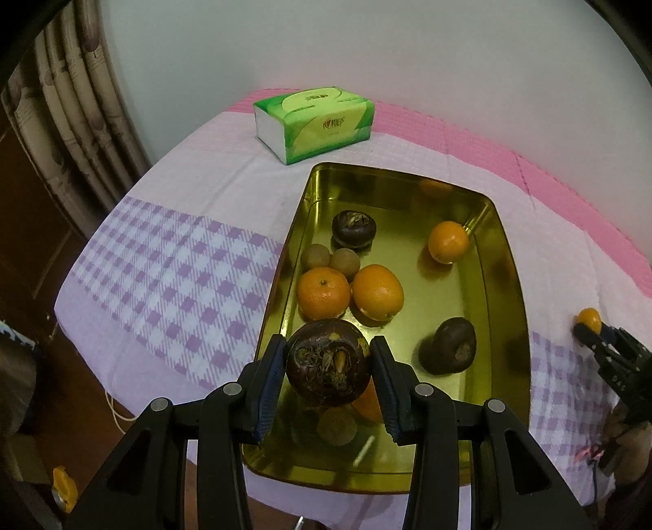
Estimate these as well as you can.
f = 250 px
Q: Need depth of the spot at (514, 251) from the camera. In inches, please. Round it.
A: That's 9in.
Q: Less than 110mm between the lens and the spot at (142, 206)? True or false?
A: False.
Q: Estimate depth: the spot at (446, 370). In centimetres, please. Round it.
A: Estimated at 15cm.
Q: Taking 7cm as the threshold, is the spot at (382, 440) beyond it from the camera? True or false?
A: True.
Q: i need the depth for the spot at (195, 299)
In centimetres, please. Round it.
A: Roughly 19cm.
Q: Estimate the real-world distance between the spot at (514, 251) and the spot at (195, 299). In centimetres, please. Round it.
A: It's about 33cm.
